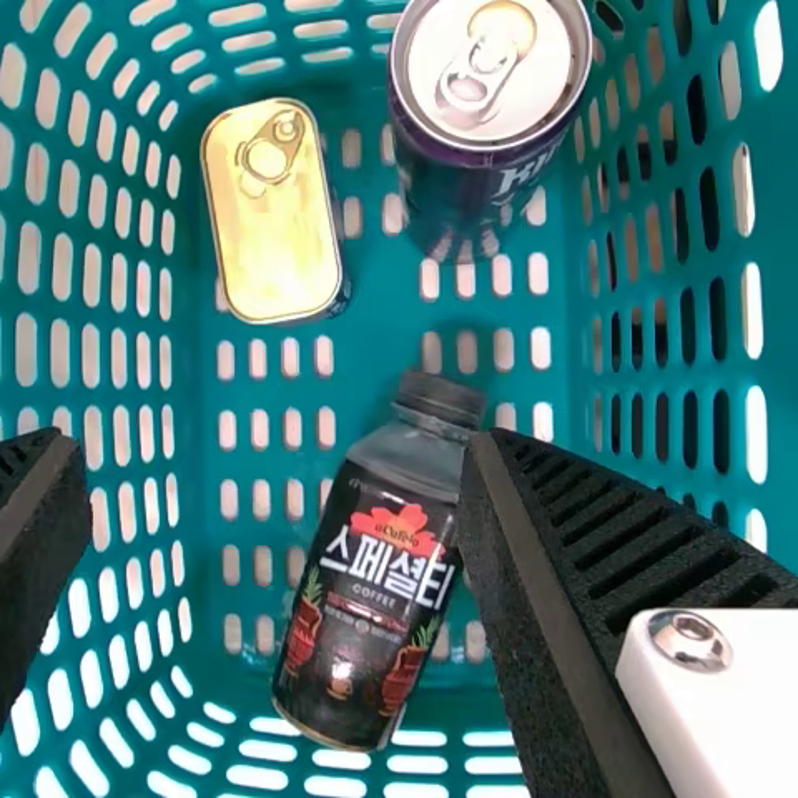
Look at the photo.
[request] How far does the dark can located at 486,100 lie from the point of view of this shot (cm)? Answer in a sentence.
[reply] The dark can located at 486,100 lies at roughly 18.1 centimetres from the camera.
[request] Check the length of the flat gold-lidded tin located at 271,208. Use cm. Answer in a sentence.
[reply] The longest side of the flat gold-lidded tin located at 271,208 is approximately 10.2 centimetres.
[request] Length of the coffee bottle located at 368,602 (longest side) (cm)? Answer in a sentence.
[reply] At its longest, the coffee bottle located at 368,602 measures roughly 16.2 centimetres.
[request] I need the actual distance from the flat gold-lidded tin located at 271,208 to the coffee bottle located at 368,602, not the on-screen one. Use cm. Answer in a sentence.
[reply] Taking depth into account, the flat gold-lidded tin located at 271,208 and the coffee bottle located at 368,602 are 17.7 centimetres apart.
[request] How much is the width of the coffee bottle located at 368,602 (cm)? Answer in a sentence.
[reply] In reality, the coffee bottle located at 368,602 is 6.2 centimetres wide.
[request] Can I get the width of the flat gold-lidded tin located at 271,208 (cm)? Answer in a sentence.
[reply] The estimated width of the flat gold-lidded tin located at 271,208 is 5.6 centimetres.
